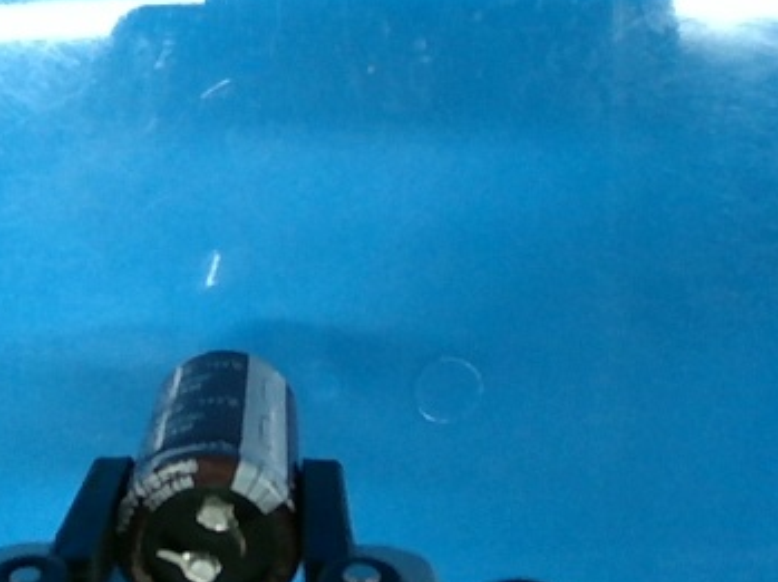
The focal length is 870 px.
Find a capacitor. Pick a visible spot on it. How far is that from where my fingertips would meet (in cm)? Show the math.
Where the fingertips would meet: pixel (213, 541), depth ≈ 16.4 cm
Capacitor: pixel (215, 485), depth ≈ 12.7 cm
Ahead = object depth - fingertip depth = 12.7 - 16.4 = -3.7 cm
Right of the fingertips ≈ 0.3 cm
Down from the fingertips ≈ -2.2 cm
Straight-line distance = √(ahead² + right² + down²) = √((-3.7)² + 0.3² + (-2.2)²) = 4.3 cm
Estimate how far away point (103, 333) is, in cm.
20.0
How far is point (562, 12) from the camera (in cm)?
18.5
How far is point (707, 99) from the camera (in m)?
0.189
